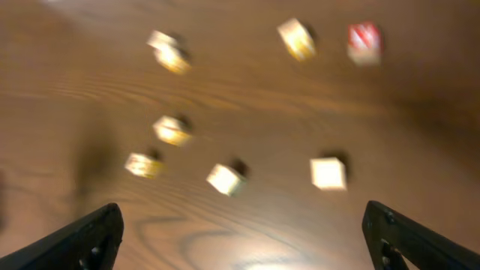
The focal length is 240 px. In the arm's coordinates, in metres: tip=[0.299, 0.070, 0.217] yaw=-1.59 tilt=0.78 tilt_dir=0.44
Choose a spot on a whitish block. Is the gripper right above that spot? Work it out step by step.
Whitish block: at (327, 167)
Going straight down, the gripper lands at: (313, 205)
Gap right in the picture ≈ 0.022 m
Gap up in the picture ≈ 0.044 m
Picture right, in the arm's axes = (cos(yaw), sin(yaw)) = (cos(-1.59), sin(-1.59)) = (-0.019, -1.000)
Picture up, in the arm's axes = (-sin(yaw), cos(yaw)) = (1.000, -0.019)
Move = gap right * picture right + gap up * picture up = 0.022 * (-0.019, -1.000) + 0.044 * (1.000, -0.019) = (0.044, -0.023) m
Target = tip + move = (0.299, 0.070) + (0.044, -0.023) = (0.343, 0.047) m
Length of the move = sqrt(0.044^2 + (-0.023)^2) = 0.050 m
Lined up (within 0.02 m)? 0.050 >= 0.02, so no
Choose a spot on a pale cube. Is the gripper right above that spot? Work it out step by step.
Pale cube: at (142, 165)
Going straight down, the gripper lands at: (313, 205)
Gap right in the picture ≈ -0.267 m
Gap up in the picture ≈ 0.060 m
Picture right, in the arm's axes = (cos(yaw), sin(yaw)) = (cos(-1.59), sin(-1.59)) = (-0.019, -1.000)
Picture up, in the arm's axes = (-sin(yaw), cos(yaw)) = (1.000, -0.019)
Move = gap right * picture right + gap up * picture up = -0.267 * (-0.019, -1.000) + 0.060 * (1.000, -0.019) = (0.065, 0.266) m
Target = tip + move = (0.299, 0.070) + (0.065, 0.266) = (0.364, 0.336) m
Length of the move = sqrt(0.065^2 + 0.266^2) = 0.274 m
Lined up (within 0.02 m)? 0.274 >= 0.02, so no
